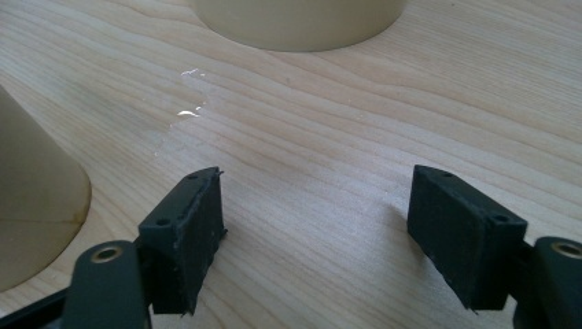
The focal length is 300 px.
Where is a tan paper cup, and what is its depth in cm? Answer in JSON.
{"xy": [287, 25], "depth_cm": 14.0}
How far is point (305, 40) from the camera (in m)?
0.147
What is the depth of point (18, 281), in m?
0.094
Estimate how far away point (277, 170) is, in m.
0.118
